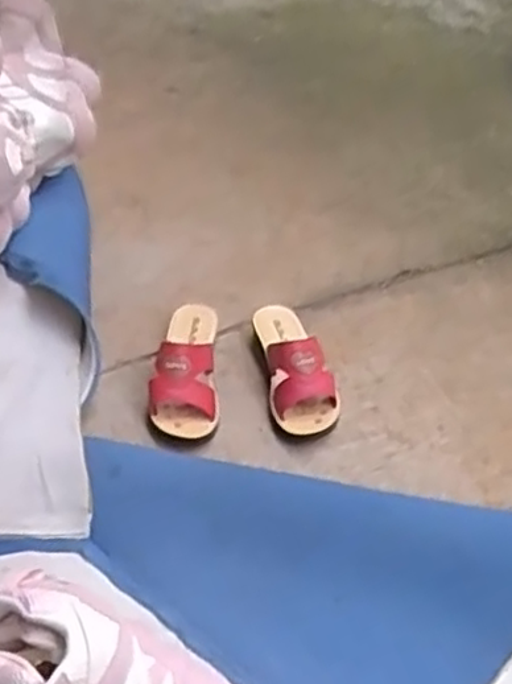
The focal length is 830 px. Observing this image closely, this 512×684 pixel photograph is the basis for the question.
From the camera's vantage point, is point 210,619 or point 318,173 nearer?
point 210,619

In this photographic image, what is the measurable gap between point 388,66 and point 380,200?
575 millimetres

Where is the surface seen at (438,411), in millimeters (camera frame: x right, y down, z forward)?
(238, 91, 1078)

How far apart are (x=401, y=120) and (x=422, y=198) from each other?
281mm

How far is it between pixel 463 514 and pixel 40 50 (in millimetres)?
863

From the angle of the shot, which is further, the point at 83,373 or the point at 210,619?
the point at 83,373

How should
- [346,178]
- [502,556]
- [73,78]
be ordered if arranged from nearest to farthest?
[502,556], [73,78], [346,178]

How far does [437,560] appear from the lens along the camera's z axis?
0.826 m

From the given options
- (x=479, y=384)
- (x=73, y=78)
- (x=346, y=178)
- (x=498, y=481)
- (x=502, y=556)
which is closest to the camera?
(x=502, y=556)

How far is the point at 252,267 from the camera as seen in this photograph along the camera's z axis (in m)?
1.255

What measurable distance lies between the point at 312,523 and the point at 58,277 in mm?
493

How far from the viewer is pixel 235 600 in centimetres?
83.8

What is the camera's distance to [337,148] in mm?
1474

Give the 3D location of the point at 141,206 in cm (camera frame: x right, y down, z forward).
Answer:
(-18.0, -21.0, 135.0)

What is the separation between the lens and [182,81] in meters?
1.568

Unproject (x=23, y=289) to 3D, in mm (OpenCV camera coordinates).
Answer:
(-316, -69, 1151)

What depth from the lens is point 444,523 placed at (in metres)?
0.847

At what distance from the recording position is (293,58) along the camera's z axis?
5.791 feet

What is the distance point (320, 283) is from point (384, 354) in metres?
0.165

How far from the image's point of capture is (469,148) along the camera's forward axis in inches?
59.91

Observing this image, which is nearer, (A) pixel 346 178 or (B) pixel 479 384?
(B) pixel 479 384

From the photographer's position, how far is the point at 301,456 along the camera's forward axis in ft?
3.302

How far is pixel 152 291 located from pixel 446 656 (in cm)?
66.6
